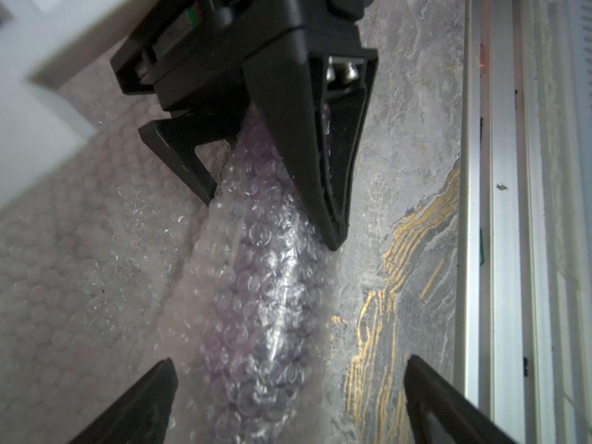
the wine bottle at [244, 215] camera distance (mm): 106
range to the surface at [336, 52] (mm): 85
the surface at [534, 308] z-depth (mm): 168
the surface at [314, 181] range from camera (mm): 92
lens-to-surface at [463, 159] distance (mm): 188
